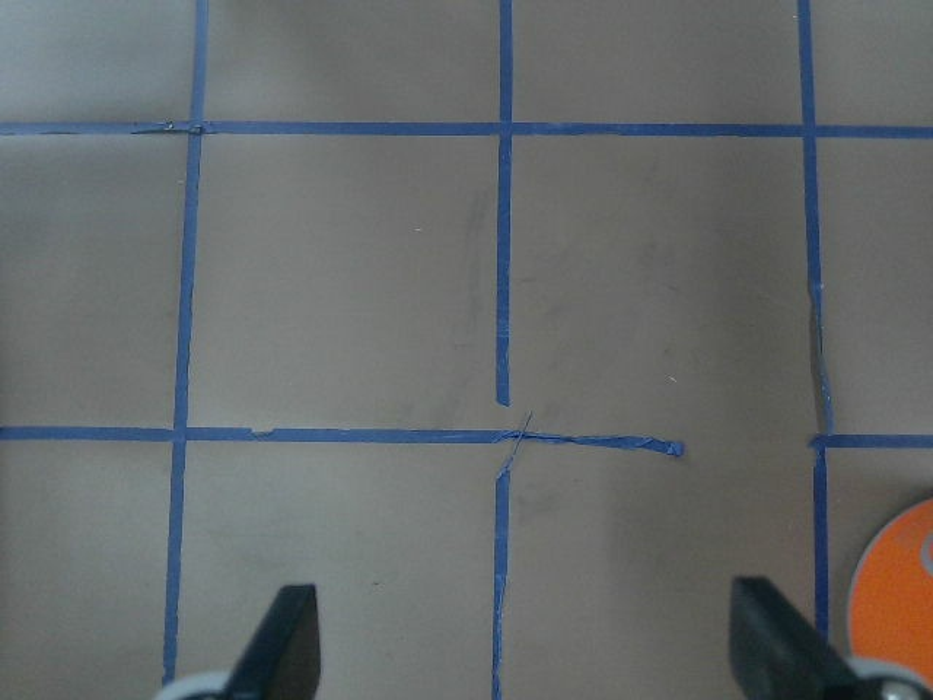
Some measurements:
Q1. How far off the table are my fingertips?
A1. Around 35.2 centimetres

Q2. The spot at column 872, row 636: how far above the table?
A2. Around 2.9 centimetres

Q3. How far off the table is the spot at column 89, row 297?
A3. Around 0.0 centimetres

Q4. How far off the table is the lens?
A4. Around 51.6 centimetres

